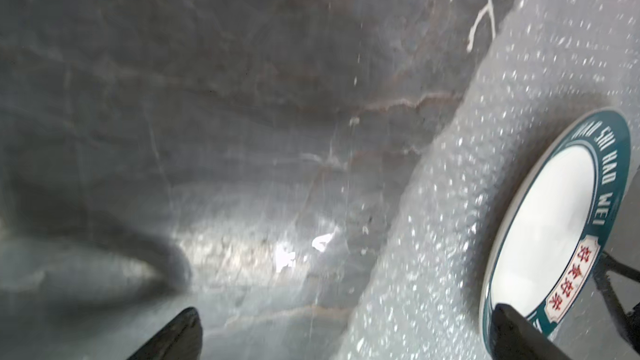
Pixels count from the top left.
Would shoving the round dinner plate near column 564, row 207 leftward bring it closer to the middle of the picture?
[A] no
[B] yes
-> B
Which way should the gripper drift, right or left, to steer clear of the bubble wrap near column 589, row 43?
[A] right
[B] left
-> B
